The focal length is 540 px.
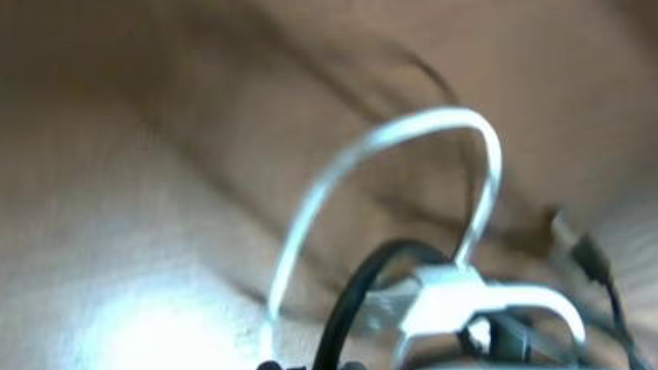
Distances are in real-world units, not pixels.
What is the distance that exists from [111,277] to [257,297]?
0.154ft

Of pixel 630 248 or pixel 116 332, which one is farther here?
pixel 630 248

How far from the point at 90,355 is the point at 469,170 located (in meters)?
0.15

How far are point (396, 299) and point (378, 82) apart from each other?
7.9 centimetres

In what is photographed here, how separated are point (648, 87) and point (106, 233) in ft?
0.75

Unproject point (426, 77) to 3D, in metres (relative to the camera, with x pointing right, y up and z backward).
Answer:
(0.035, 0.039, -0.197)

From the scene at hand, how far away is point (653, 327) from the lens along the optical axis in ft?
0.83

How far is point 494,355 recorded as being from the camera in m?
0.22

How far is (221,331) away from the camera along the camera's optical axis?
0.578 ft

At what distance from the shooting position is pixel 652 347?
254 mm

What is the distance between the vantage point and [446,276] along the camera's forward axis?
0.678 ft

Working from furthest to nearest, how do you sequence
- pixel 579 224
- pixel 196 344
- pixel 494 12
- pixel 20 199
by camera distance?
pixel 579 224 → pixel 494 12 → pixel 196 344 → pixel 20 199

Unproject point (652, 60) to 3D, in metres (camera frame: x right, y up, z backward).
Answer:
(0.140, 0.054, -0.237)

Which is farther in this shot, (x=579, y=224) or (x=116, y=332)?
(x=579, y=224)

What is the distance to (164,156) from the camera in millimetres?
165

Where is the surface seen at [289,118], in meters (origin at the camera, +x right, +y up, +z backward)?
(-0.013, 0.022, -0.179)

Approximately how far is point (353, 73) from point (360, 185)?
38mm

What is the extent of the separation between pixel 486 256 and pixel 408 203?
0.04m

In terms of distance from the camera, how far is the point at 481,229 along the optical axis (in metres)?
0.21

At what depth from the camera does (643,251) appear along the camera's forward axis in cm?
24.6

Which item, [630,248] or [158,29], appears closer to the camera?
[158,29]

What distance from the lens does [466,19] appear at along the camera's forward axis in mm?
201

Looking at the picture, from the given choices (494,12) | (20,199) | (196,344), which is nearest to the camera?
(20,199)
